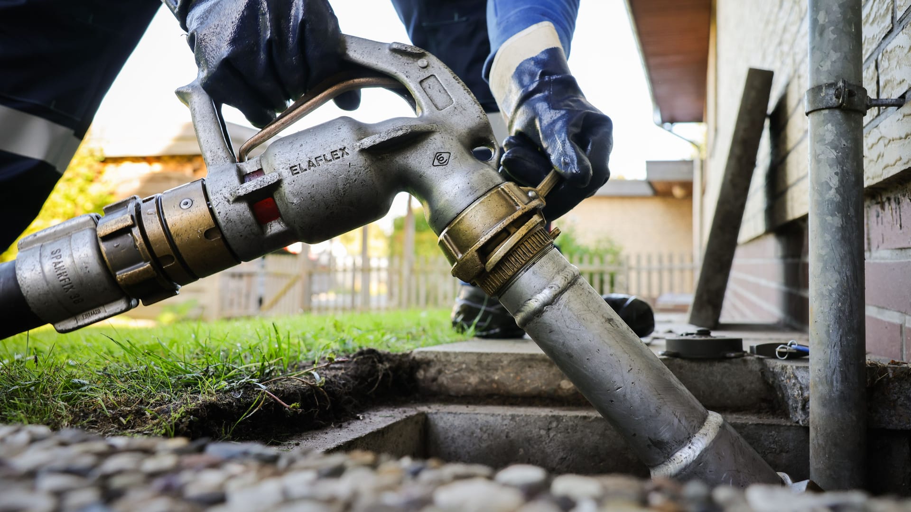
**Question:** How far back from the lens is the point at <474, 358>?
**Answer:** 95.7 cm

**Question:** How far back from the lens is the brass coupling at <161, 242>?
**Answer:** 65.7 cm

**Question:** How far back from the lens is the metal fill pipe at <627, 378>?
**Answer:** 58.2 cm

**Question:** How far back from the lens is the glove cuff at <518, 56>?
**Answer:** 73.0 cm

**Question:** How far back from the lens is the blue nitrile glove at <546, 102>?
**Answer:** 69.2 cm

